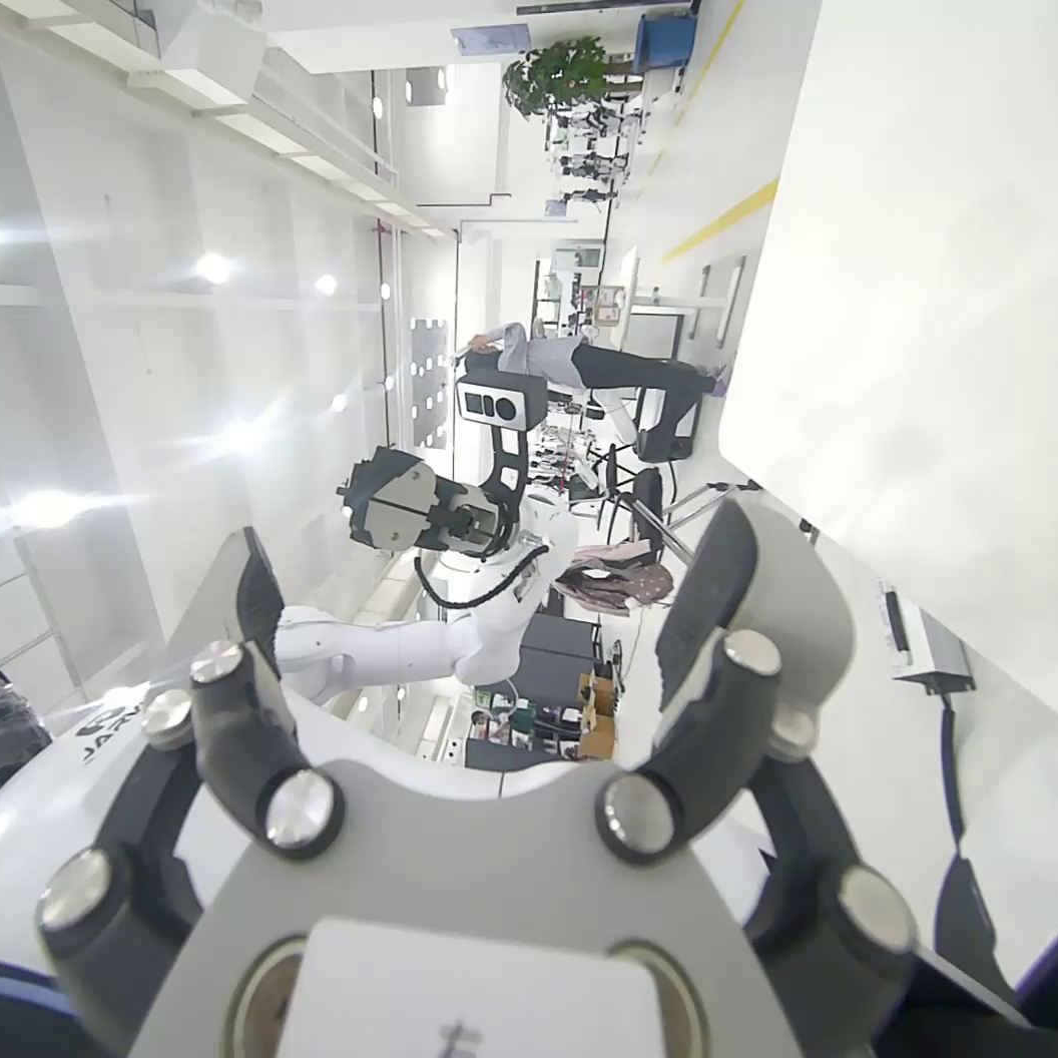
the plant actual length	1.07 meters
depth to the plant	4.54 meters
